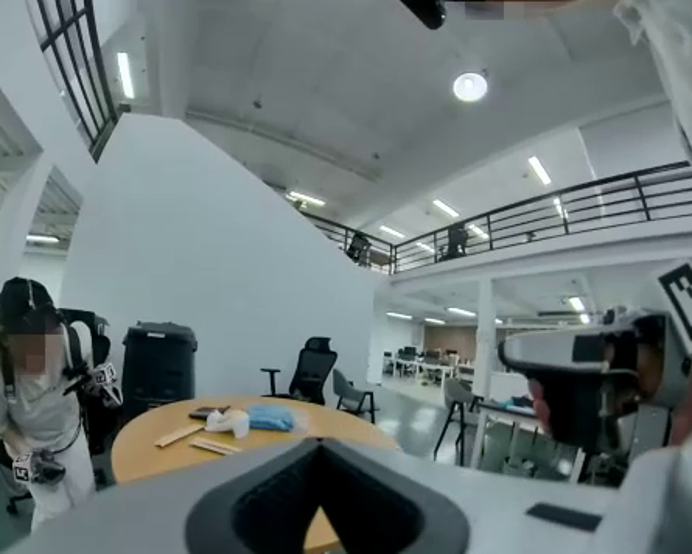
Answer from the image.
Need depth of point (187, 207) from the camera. 2.14m
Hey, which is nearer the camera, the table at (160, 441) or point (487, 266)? the table at (160, 441)
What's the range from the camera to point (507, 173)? 3.71m
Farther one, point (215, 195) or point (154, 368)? point (215, 195)
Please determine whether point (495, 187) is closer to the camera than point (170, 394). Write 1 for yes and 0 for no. 0
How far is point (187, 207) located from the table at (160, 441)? 2.34m
